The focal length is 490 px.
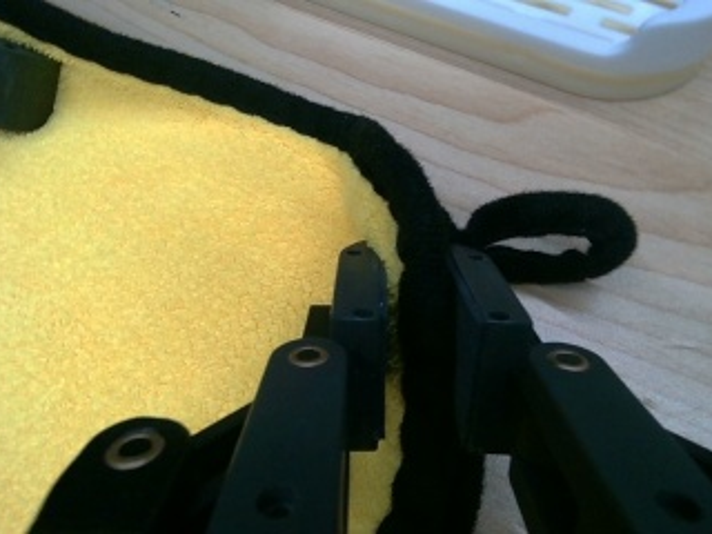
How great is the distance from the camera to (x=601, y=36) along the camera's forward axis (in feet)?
0.448

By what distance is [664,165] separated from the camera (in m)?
0.129

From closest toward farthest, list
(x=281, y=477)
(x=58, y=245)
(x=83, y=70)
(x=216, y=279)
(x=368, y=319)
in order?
(x=281, y=477), (x=368, y=319), (x=216, y=279), (x=58, y=245), (x=83, y=70)

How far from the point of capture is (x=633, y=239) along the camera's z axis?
106 millimetres

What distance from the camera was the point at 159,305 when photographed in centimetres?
10.0

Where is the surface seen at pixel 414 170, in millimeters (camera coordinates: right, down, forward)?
(13, -20, 102)

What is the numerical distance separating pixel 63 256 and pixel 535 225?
0.109 meters

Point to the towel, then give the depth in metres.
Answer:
[125, 254], 0.108 metres

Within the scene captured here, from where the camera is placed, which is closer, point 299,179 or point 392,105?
point 299,179

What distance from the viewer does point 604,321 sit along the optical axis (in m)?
0.109

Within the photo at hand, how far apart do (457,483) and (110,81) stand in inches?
5.66

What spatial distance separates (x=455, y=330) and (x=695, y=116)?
0.113 meters

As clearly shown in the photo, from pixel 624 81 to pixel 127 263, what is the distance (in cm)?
14.1

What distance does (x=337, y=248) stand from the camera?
10.4cm

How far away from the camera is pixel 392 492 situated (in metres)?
0.081

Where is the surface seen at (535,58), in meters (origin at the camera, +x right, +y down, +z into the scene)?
(0.054, -0.063, 0.143)

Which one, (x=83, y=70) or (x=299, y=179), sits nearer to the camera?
(x=299, y=179)

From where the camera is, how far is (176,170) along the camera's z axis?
12.2 cm
